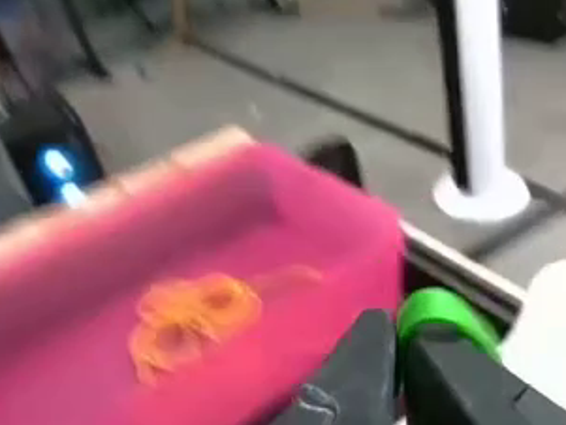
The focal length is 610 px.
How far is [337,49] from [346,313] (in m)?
3.364

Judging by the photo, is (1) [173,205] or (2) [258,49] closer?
(1) [173,205]

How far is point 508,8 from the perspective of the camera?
292.6 cm

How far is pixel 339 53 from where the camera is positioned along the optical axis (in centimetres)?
347.0

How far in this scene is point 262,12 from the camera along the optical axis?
462.0 centimetres

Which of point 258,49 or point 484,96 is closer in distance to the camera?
point 484,96

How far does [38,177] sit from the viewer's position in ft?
6.105

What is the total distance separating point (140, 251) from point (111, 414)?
188mm

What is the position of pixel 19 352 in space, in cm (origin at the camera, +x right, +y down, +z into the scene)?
(-17.6, 9.5, 42.8)

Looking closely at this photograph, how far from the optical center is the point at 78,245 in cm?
43.3

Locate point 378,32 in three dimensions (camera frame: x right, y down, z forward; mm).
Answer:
(579, -1070, 3649)

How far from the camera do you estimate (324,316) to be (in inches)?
13.04

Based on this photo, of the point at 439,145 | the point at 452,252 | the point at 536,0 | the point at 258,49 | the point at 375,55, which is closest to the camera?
the point at 452,252

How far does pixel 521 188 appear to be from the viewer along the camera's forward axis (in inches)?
73.01

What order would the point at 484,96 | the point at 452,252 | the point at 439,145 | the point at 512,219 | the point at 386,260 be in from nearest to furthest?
the point at 386,260
the point at 452,252
the point at 484,96
the point at 512,219
the point at 439,145

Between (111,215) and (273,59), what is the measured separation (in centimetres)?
331.3

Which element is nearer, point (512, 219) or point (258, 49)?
point (512, 219)

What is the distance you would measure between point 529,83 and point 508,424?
2826 mm

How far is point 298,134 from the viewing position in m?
2.682

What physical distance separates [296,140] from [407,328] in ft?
8.388

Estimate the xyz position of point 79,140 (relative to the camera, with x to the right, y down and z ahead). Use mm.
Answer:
(-605, -216, 1926)

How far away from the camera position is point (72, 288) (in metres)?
0.440

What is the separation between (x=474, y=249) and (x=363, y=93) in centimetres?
136.0
